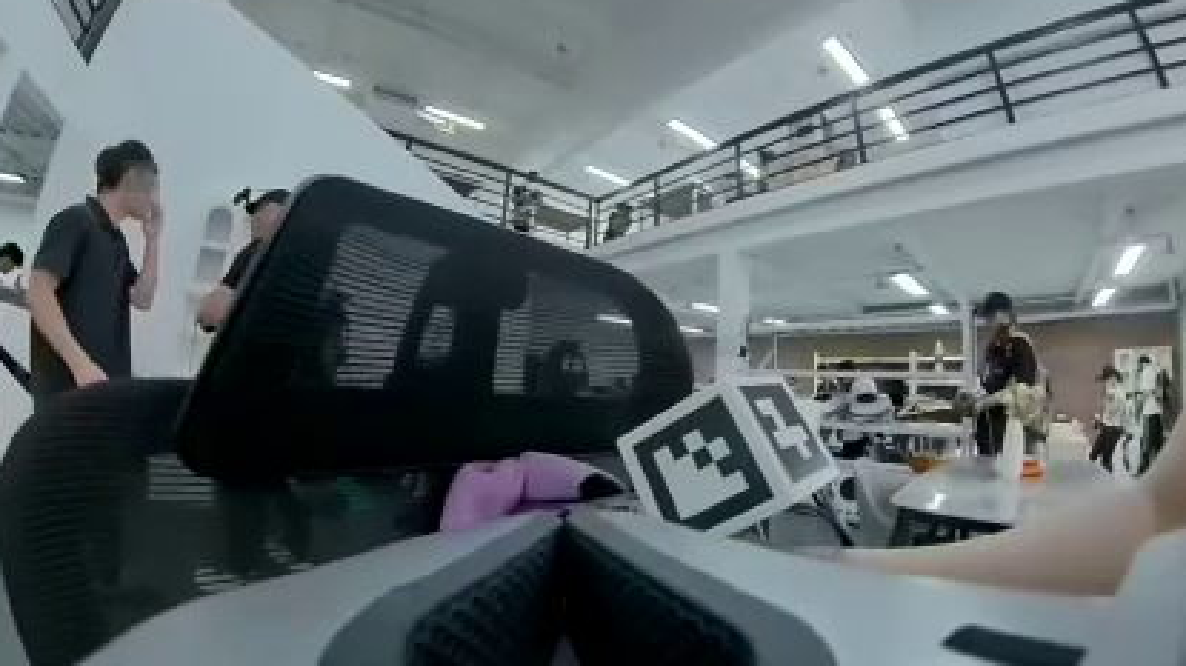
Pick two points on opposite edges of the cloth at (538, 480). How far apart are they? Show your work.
Real size ≈ 9.6 cm
Endpoints: (447, 499), (599, 469)
Size in pixels = √((599 − 447)² + (499 − 469)²) = 155 px
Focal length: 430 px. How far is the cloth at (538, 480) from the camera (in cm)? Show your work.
Depth = focal length × real size / size in pixels = 430 × 9.6 / 155 = 26.6 cm
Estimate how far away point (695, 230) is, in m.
4.32
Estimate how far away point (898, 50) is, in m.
4.30
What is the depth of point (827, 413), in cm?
317.4
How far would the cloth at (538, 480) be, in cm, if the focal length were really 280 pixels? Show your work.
Depth = focal length × real size / size in pixels = 280 × 9.6 / 155 = 17.3 cm
